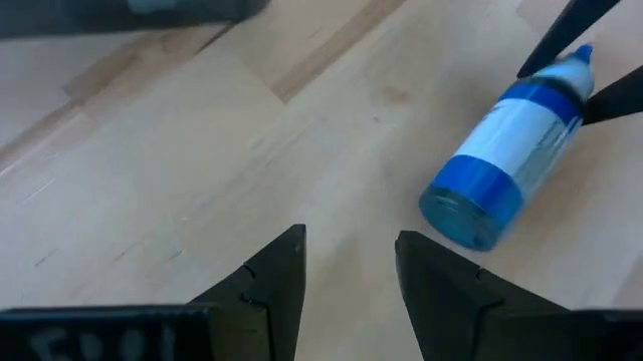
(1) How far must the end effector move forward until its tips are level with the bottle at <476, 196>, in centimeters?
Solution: 1.6 cm
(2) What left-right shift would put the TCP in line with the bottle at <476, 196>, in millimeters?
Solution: 47 mm to the right
